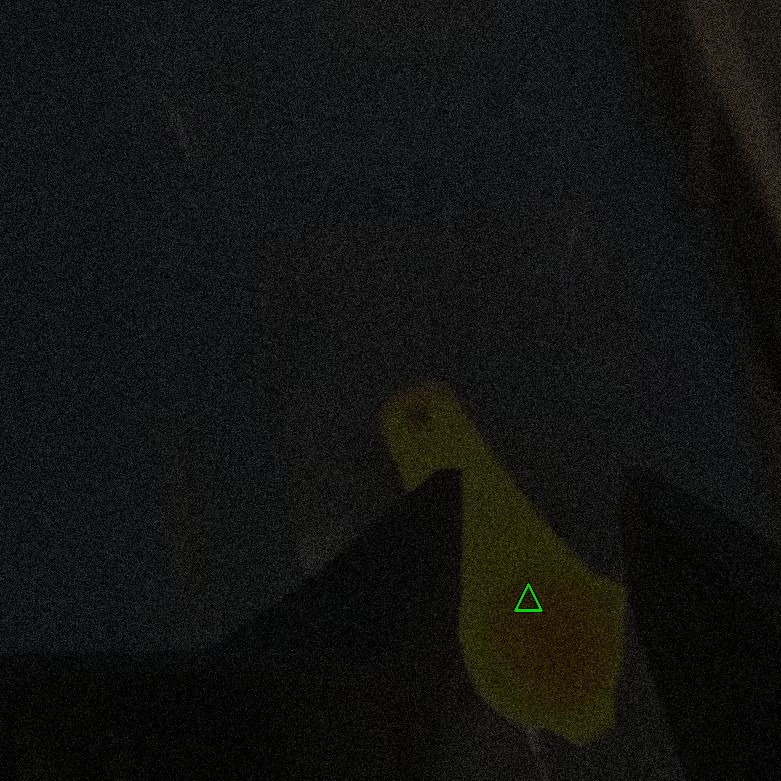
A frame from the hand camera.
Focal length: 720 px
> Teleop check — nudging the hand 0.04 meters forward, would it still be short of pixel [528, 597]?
yes
